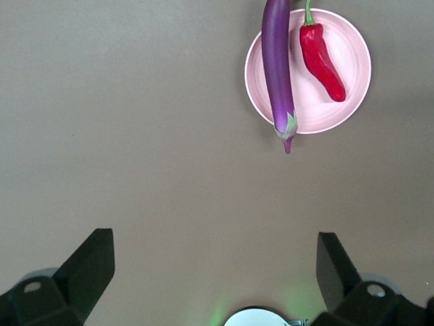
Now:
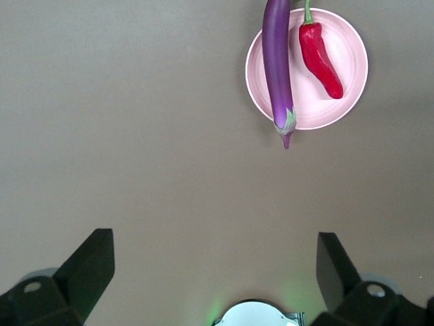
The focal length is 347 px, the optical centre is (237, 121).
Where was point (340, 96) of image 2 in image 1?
[343, 99]
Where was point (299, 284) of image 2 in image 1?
[302, 291]
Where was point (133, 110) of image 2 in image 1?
[130, 115]
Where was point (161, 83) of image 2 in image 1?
[158, 87]
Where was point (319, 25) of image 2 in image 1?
[320, 26]
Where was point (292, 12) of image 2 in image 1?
[292, 12]
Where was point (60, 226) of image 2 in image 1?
[58, 233]
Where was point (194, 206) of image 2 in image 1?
[194, 212]
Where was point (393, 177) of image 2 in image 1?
[398, 181]
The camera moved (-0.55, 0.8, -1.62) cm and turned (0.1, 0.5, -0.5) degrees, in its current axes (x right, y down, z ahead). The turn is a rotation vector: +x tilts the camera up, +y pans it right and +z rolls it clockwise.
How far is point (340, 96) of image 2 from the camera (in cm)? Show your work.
In image 1: (343, 99)
Lens distortion: small
With the camera's turn undone = (343, 99) rotated by (-0.1, -0.5, 0.5) degrees = (340, 101)
Parallax in y = 101 - 96 = 5 px, too small to triangulate
Depth by eye ≈ 57.9 cm
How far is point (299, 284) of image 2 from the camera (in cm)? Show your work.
In image 1: (302, 291)
Lens distortion: small
With the camera's turn undone = (302, 291) rotated by (-0.1, -0.5, 0.5) degrees = (297, 292)
Parallax in y = 292 - 284 = 8 px, too small to triangulate
Depth by eye ≈ 70.2 cm
